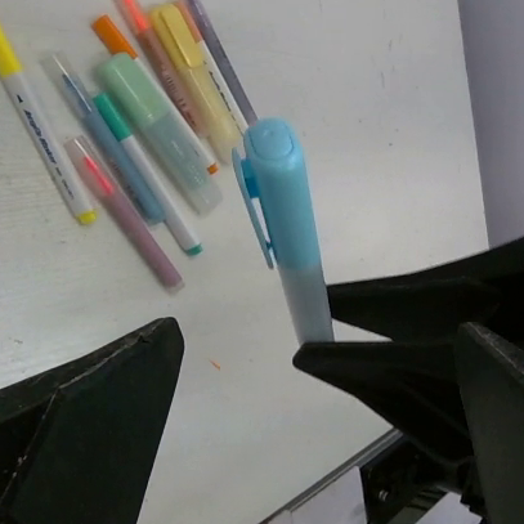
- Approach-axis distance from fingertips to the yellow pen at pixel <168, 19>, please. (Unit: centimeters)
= 27.2
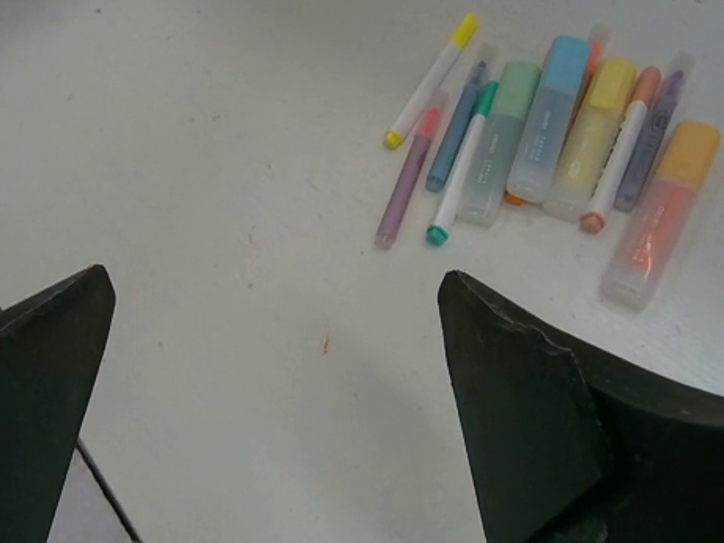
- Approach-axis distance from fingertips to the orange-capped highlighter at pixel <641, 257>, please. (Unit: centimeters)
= 10.7
